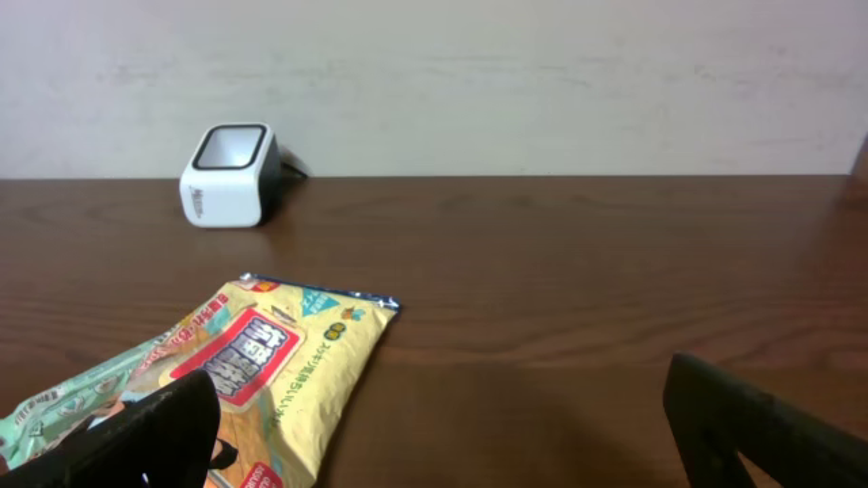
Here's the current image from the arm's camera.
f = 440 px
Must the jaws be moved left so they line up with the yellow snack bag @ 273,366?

yep

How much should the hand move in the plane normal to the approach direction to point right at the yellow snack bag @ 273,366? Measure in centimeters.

10 cm to the left, 11 cm down

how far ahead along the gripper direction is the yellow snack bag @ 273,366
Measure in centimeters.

about 14 cm

